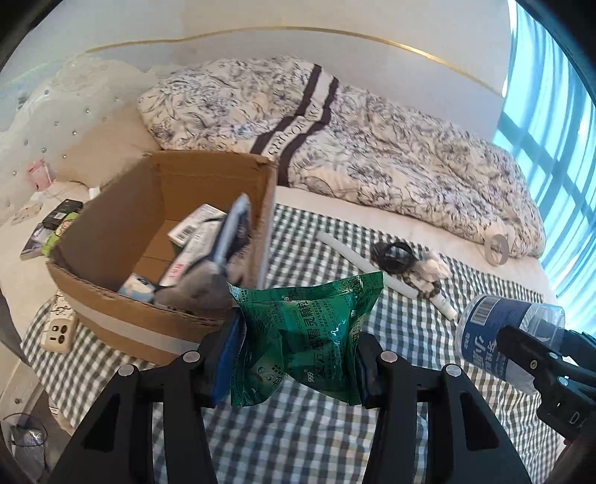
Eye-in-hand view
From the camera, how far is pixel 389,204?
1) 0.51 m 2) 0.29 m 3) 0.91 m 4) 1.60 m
1)
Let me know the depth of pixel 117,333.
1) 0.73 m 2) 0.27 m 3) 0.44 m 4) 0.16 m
4)
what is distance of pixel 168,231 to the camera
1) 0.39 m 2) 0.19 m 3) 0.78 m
1)
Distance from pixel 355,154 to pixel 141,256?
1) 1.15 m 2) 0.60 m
2)
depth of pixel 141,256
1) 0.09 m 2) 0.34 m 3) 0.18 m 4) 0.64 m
2)
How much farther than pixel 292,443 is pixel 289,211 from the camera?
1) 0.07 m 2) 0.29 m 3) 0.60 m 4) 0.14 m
2)
